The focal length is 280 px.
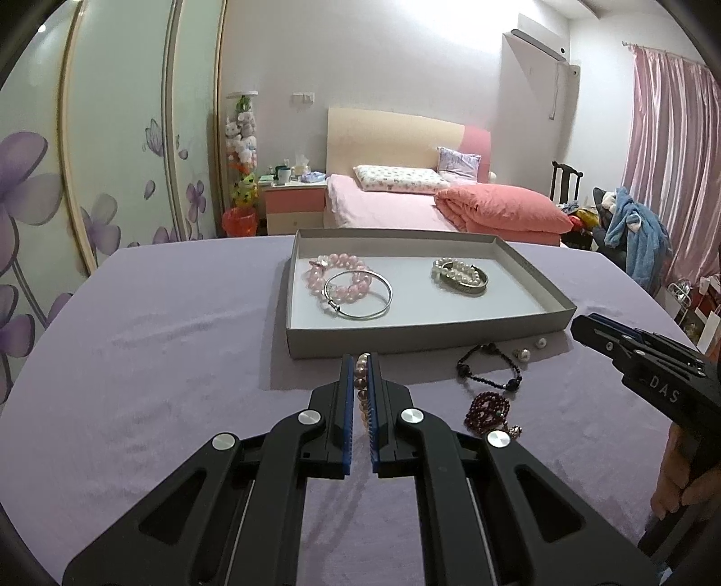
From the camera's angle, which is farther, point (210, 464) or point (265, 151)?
point (265, 151)

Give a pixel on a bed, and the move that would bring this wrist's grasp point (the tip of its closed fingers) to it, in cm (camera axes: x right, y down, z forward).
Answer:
(406,203), offset (28.6, -58.2, 150.8)

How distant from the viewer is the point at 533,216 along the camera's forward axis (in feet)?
3.962

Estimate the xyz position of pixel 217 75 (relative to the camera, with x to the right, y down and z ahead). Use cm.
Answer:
(-107.8, -164.1, 141.5)

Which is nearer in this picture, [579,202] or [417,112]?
[417,112]

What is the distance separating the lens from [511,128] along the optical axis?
2100 mm

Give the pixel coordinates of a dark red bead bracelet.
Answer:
[489,408]

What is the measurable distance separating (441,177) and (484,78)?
121.4 cm

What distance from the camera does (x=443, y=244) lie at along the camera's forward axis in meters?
0.417

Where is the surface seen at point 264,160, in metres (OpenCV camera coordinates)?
(-0.765, -1.061, 1.963)

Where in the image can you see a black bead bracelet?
(489, 368)

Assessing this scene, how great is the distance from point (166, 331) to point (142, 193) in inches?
44.05

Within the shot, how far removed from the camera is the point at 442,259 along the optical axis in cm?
38.4

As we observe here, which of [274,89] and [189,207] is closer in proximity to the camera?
[189,207]

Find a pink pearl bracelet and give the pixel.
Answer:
(362, 388)

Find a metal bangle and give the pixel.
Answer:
[460, 275]

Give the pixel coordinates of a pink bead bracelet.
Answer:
(340, 275)

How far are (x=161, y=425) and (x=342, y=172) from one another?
2.203m

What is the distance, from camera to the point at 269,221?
1940 mm

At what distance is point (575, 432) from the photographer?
16.6 centimetres

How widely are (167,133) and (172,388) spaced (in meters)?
1.460

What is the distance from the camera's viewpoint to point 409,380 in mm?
220

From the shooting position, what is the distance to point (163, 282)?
12.06 inches
